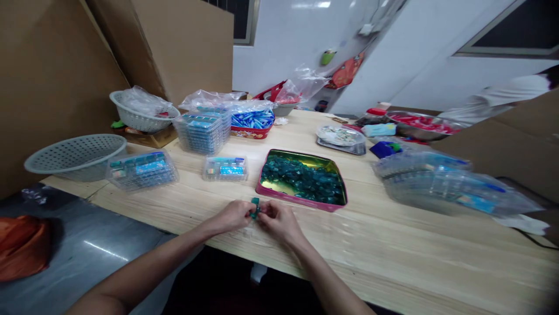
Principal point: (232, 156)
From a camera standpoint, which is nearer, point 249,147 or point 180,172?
point 180,172

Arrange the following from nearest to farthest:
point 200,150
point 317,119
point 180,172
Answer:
point 180,172, point 200,150, point 317,119

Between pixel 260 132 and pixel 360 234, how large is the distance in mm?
561

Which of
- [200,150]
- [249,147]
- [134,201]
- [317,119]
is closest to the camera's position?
[134,201]

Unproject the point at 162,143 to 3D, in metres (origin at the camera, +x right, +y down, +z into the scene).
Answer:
(-0.317, -0.081, 0.619)

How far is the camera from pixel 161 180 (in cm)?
41.3

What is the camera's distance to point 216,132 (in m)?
0.50

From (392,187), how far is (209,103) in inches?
35.79

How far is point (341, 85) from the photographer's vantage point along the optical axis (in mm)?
1374

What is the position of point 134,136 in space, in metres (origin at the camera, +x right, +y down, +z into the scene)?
(-0.427, -0.119, 0.590)

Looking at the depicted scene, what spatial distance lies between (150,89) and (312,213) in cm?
89.8

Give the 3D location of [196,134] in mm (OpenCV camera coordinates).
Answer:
(-128, -109, 482)

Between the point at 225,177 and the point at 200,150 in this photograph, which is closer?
the point at 225,177

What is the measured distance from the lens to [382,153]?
62.8cm

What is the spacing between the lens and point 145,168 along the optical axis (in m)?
0.38

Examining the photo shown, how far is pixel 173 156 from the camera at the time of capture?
1.872 ft

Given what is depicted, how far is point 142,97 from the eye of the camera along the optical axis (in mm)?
478

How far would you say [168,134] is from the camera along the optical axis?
62.4 centimetres

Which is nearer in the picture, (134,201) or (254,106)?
(134,201)

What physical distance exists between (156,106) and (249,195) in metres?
0.56

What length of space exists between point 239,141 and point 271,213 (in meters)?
0.44

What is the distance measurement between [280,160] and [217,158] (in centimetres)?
24.3

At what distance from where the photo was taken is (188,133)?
500 mm
